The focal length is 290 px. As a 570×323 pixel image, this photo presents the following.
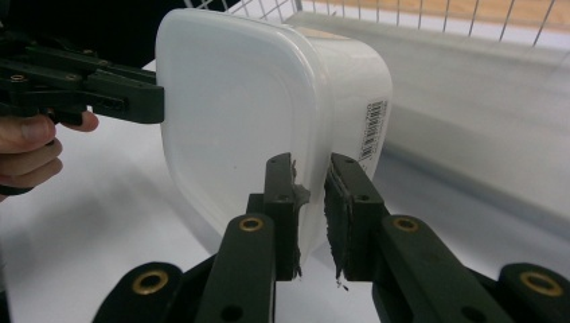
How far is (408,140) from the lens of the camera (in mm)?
223

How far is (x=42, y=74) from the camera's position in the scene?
0.163m

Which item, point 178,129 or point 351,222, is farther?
point 178,129

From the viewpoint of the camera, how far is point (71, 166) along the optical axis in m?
0.346

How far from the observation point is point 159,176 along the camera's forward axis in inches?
11.68

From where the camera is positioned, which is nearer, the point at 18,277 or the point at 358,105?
the point at 358,105

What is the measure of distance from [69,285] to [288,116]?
254 mm

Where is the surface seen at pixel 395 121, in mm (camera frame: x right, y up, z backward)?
(90, 32, -237)

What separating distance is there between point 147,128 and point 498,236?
0.358m

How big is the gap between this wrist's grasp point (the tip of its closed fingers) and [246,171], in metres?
0.059

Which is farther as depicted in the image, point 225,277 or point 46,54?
point 46,54

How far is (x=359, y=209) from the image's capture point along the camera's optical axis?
7.5 cm

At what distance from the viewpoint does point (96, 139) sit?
0.369m

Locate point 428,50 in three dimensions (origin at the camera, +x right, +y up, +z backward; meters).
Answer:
(0.139, 0.107, -0.281)

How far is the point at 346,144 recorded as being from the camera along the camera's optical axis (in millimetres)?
129

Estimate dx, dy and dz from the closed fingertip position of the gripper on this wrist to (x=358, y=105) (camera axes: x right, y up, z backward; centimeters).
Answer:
(2.2, 3.0, -1.1)

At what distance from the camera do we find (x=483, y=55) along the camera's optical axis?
25.6 centimetres

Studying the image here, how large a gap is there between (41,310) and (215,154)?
20.6 cm

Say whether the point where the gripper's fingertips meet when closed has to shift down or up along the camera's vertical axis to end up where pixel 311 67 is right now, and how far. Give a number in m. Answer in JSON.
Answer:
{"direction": "up", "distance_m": 0.037}

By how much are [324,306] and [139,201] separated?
0.659ft

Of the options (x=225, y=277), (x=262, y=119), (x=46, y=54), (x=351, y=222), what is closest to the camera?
(x=225, y=277)

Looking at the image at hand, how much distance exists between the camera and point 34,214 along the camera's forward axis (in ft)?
1.014

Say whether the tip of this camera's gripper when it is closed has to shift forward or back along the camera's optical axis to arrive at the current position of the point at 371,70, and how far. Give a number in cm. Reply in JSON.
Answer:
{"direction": "forward", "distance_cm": 1.9}

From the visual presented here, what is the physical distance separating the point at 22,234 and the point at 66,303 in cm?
11.7

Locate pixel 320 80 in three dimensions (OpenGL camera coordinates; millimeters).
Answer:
(12, 27, -96)

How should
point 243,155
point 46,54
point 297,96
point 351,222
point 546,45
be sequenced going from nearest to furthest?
point 351,222
point 297,96
point 243,155
point 46,54
point 546,45

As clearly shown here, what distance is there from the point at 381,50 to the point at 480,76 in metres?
0.098
